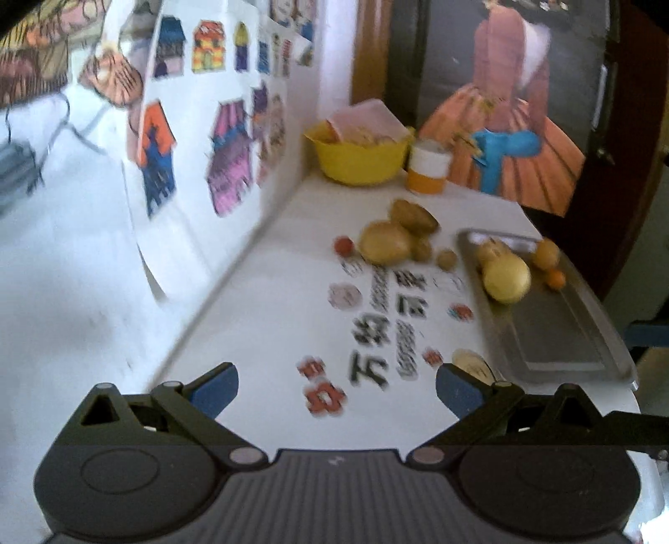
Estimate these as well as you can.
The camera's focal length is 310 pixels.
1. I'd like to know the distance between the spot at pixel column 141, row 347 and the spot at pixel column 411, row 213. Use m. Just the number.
0.354
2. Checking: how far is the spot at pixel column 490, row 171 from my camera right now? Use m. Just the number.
0.839
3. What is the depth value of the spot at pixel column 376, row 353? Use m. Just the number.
0.269
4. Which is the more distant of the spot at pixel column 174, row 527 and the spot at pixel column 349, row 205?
spot at pixel column 349, row 205
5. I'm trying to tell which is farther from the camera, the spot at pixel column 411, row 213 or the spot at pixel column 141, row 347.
spot at pixel column 411, row 213
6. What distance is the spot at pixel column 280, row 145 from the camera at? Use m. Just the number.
0.406
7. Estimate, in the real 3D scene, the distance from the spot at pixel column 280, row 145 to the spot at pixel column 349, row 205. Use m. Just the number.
0.159
